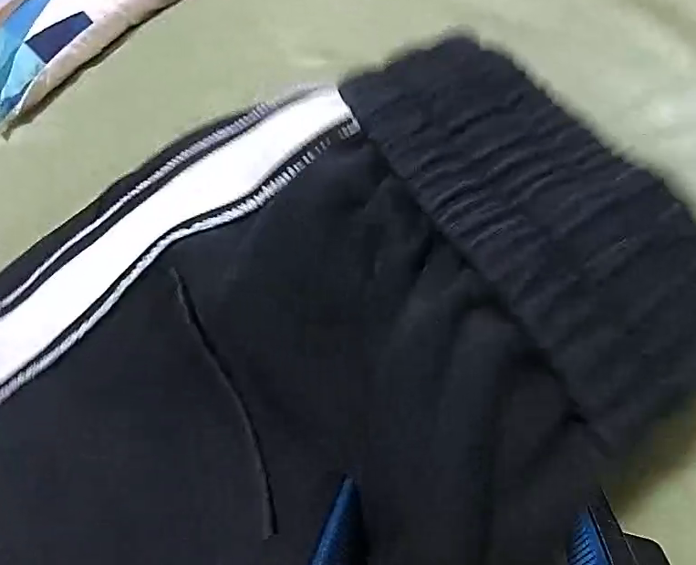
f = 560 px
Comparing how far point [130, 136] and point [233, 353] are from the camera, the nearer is point [233, 353].
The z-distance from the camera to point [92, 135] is 16 inches.
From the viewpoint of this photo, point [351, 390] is 5 inches away.
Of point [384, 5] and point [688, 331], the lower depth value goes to point [688, 331].
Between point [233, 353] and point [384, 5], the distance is 13 inches.
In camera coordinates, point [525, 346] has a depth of 4 inches.
